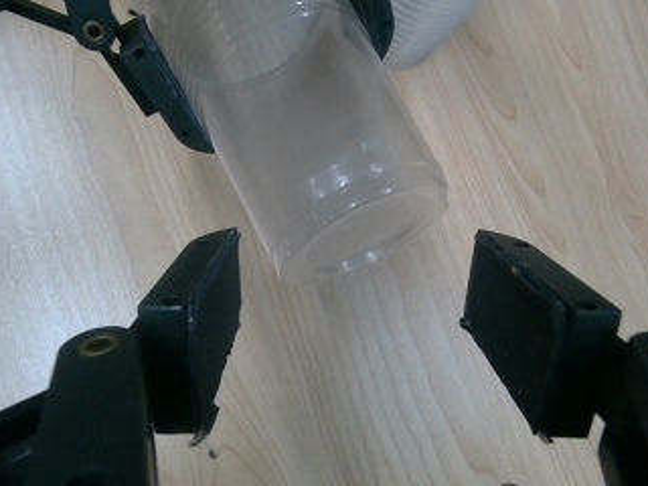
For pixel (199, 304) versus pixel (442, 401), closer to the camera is pixel (199, 304).
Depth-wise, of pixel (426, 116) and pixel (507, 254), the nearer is pixel (507, 254).
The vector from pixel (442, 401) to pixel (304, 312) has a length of 9cm.
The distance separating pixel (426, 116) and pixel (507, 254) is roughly 18cm.
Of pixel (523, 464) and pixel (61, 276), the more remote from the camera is pixel (523, 464).
